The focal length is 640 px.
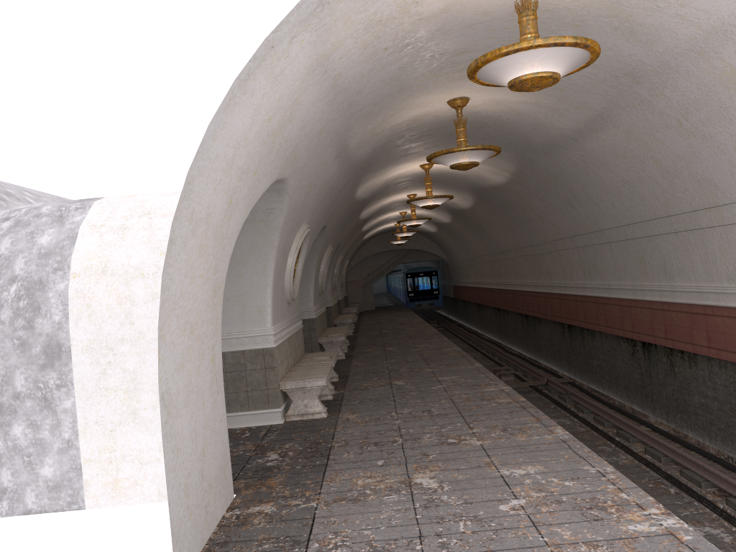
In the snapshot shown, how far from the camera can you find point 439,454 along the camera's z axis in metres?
6.04

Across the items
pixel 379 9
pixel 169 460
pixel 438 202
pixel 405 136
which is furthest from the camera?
pixel 438 202

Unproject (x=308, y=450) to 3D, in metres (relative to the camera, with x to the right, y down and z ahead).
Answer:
(-0.62, 1.82, 6.66)

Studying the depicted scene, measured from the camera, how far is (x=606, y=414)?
10513 mm

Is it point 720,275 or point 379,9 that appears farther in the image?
point 720,275

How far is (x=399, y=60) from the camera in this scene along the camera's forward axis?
6.27 metres

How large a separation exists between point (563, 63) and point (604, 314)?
8.07 meters

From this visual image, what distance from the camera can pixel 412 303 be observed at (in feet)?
123

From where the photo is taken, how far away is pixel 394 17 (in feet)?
16.7

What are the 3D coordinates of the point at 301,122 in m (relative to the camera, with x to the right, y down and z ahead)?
(-0.60, -1.39, 5.79)

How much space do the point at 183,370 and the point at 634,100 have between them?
5.80 m

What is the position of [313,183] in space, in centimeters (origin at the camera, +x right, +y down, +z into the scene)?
(-72, -121, 836)

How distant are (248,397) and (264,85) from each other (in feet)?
15.8

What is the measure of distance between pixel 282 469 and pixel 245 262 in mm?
2883

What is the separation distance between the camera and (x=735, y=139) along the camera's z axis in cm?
643

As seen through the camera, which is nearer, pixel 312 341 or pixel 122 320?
pixel 122 320

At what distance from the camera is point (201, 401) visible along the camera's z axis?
4.66m

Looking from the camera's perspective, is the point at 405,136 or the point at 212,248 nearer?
the point at 212,248

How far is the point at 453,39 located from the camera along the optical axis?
6217mm

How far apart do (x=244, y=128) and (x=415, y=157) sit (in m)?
8.25

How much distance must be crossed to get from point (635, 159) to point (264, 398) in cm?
579

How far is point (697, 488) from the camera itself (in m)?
7.29

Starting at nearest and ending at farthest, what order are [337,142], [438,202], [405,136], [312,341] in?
[337,142]
[405,136]
[438,202]
[312,341]
